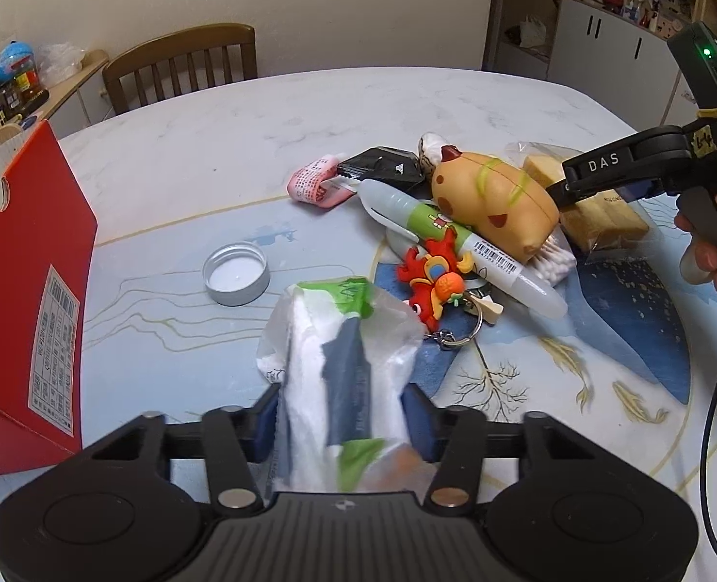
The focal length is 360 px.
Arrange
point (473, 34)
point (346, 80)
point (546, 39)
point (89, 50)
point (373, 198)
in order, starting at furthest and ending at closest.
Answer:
point (546, 39) → point (473, 34) → point (89, 50) → point (346, 80) → point (373, 198)

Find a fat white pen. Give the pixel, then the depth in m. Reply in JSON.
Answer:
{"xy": [459, 243], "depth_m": 0.189}

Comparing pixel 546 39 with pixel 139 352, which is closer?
pixel 139 352

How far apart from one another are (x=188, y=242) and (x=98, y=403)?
0.126m

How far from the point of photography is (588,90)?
1693mm

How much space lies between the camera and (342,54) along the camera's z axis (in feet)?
3.283

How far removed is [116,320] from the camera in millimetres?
191

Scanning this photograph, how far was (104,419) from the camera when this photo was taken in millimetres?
151

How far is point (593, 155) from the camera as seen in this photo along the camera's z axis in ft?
0.558

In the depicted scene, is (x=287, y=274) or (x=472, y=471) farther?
(x=287, y=274)

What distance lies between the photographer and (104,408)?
0.509ft

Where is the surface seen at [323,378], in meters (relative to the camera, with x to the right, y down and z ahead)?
(-0.011, 0.027, 0.109)

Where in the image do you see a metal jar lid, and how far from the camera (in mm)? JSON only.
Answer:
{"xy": [236, 273], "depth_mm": 214}

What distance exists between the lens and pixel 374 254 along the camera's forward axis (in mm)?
227

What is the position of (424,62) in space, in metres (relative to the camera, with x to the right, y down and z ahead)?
(0.242, -0.813, 1.096)

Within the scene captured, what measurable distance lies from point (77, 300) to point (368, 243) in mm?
201

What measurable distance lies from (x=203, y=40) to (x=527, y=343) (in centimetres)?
105.9

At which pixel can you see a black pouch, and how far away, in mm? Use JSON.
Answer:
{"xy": [382, 165], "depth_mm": 227}

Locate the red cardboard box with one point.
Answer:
(18, 291)

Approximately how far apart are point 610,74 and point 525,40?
36.15 inches

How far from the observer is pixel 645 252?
0.799 feet

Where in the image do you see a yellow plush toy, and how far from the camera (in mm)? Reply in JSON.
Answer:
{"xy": [494, 204], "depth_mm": 173}

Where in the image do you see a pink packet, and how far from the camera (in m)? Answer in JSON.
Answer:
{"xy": [313, 188], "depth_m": 0.235}
